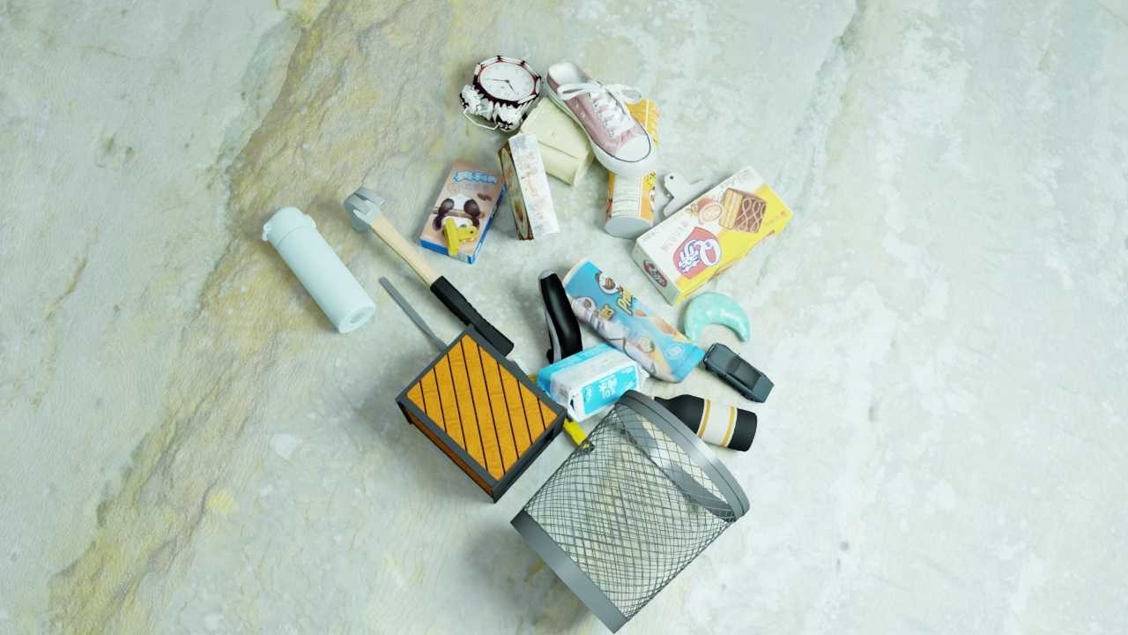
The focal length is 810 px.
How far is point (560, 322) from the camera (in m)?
1.14
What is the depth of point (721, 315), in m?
1.20
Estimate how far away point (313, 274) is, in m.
1.16
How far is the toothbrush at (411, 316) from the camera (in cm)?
120.6
